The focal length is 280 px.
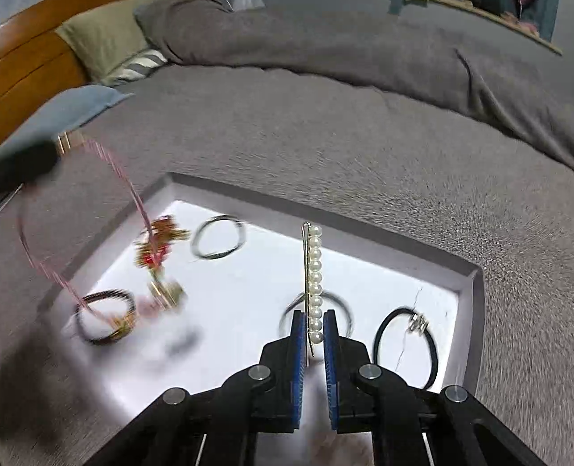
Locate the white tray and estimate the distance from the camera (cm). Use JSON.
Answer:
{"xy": [465, 288], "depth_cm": 16.2}

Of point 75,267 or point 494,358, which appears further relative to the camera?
point 75,267

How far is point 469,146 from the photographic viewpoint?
0.330 m

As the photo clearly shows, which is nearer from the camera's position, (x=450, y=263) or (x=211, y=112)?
(x=450, y=263)

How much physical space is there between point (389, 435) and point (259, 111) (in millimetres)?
450

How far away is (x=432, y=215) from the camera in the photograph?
0.234 m

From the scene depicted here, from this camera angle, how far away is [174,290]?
0.660 ft

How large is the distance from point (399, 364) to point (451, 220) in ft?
0.506

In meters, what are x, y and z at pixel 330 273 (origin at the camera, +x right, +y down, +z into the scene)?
(0.032, 0.029, 0.198)

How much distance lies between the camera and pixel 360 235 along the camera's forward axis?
0.628 feet

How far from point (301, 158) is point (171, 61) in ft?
2.655

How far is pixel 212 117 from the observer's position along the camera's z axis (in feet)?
1.372

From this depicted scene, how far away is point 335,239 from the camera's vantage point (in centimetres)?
20.5

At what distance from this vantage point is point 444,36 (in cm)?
65.6

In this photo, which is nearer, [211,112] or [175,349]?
[175,349]

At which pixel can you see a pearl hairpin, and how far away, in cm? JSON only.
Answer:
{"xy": [313, 273], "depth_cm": 12.2}

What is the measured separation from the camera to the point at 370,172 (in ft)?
0.935

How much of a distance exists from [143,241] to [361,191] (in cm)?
21.8

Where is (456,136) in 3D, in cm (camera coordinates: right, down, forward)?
(25.7, -15.6, 34.9)

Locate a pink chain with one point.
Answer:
(136, 194)
